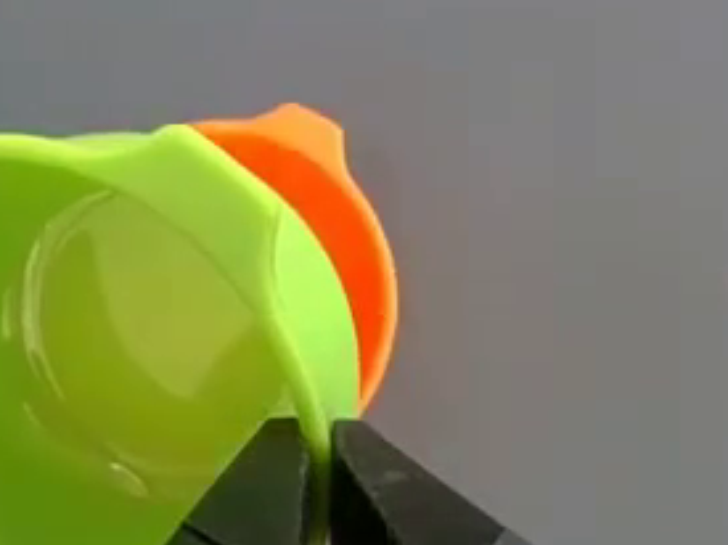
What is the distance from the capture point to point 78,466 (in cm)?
13.8

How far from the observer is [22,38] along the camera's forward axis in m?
0.268

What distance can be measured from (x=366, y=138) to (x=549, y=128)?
0.051m

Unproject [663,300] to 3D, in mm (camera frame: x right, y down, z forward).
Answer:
(81, 8, 246)

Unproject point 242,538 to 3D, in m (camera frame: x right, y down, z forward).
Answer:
(-0.010, 0.023, 0.071)

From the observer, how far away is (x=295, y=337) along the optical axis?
0.101 metres

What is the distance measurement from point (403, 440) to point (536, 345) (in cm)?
4.6

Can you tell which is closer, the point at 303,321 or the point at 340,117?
the point at 303,321

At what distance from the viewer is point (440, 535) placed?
0.073 m

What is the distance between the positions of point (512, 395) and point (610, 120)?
3.21 inches

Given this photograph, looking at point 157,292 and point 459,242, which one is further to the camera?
point 459,242

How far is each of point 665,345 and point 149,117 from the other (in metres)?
0.163

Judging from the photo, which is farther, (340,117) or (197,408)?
(340,117)

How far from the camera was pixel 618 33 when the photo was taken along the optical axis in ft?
0.835

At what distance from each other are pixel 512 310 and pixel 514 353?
0.012 meters

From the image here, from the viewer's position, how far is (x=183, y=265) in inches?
5.21

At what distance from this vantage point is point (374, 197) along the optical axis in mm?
252

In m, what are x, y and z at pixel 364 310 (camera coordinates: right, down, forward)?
(-0.001, 0.010, 0.219)

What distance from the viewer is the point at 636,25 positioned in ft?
0.834

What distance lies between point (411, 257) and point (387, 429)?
50 mm

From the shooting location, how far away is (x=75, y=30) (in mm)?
266
